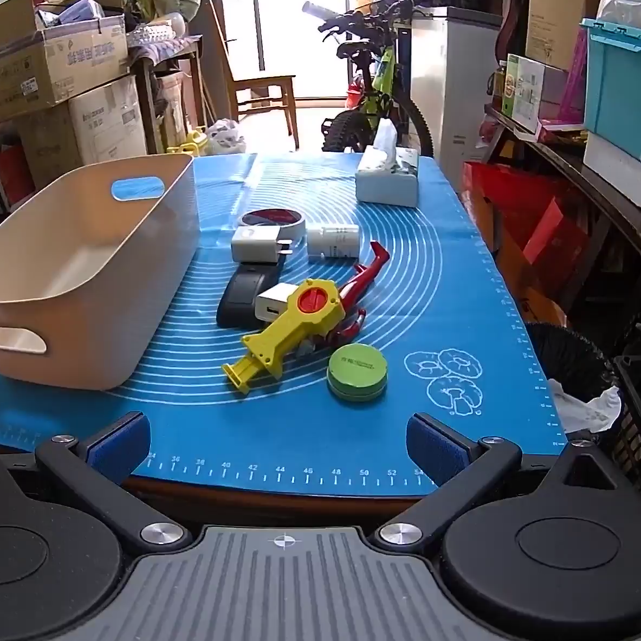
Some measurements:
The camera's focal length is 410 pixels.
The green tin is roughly 4.8 cm across.
